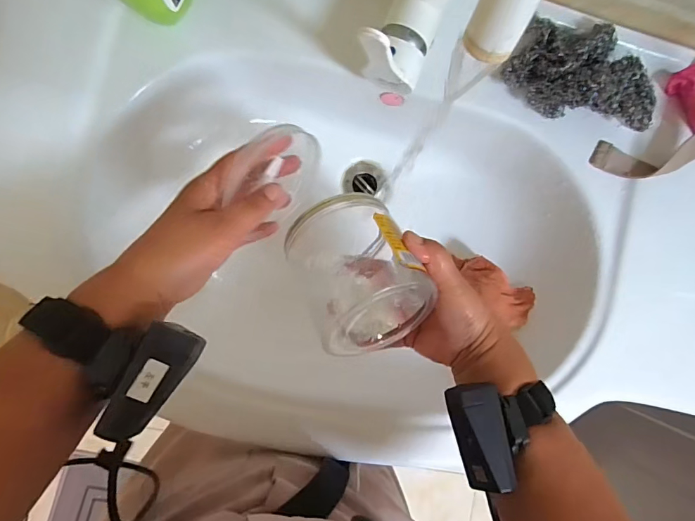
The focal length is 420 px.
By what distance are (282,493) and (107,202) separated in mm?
315

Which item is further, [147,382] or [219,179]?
[219,179]

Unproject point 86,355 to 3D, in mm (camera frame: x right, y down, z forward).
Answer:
(-151, 55, 255)

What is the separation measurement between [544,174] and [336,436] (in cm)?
37.8

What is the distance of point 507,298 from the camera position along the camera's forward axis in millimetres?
508

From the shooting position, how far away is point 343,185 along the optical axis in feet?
1.863

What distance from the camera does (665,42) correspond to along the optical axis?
44.8 centimetres

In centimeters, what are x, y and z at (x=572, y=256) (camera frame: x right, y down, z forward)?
(26.3, -0.5, 48.1)

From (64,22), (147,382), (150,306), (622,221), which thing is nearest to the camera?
(147,382)

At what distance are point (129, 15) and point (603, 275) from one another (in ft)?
1.810

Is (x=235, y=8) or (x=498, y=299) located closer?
(x=235, y=8)

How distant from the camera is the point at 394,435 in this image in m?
0.432

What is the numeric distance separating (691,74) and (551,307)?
304mm

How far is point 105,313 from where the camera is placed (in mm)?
264

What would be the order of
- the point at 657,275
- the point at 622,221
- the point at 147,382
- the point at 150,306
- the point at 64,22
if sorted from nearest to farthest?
the point at 147,382 < the point at 150,306 < the point at 64,22 < the point at 622,221 < the point at 657,275

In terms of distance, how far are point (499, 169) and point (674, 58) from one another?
22.3 centimetres

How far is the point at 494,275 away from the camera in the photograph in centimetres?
50.8

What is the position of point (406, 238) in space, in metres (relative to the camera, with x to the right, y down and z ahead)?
(0.046, -0.017, 0.319)

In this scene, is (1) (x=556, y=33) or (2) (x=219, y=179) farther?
(1) (x=556, y=33)

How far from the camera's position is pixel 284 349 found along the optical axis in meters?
0.463

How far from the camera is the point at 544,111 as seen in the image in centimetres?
44.3

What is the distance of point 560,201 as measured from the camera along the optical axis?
48.5cm

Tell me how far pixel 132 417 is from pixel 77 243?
24.3cm
